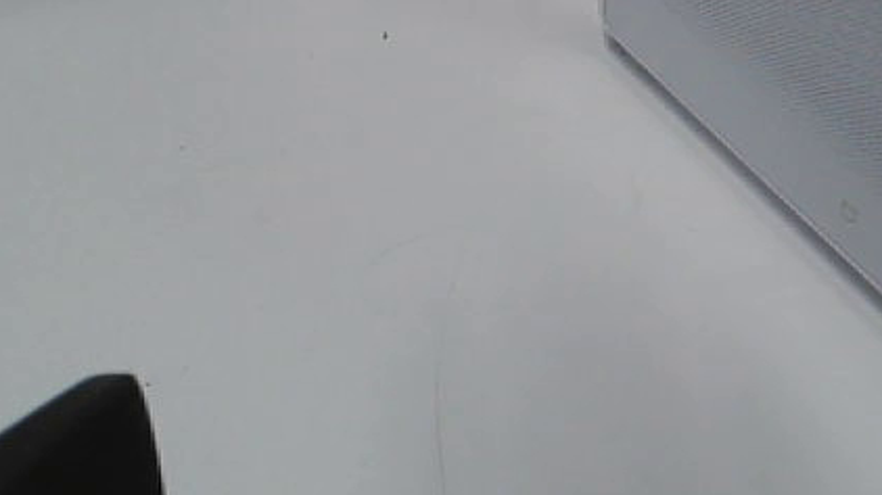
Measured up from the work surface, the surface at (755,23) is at 8.9 cm.
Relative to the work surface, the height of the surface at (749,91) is 5.5 cm.
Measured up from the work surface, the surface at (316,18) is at 0.0 cm.
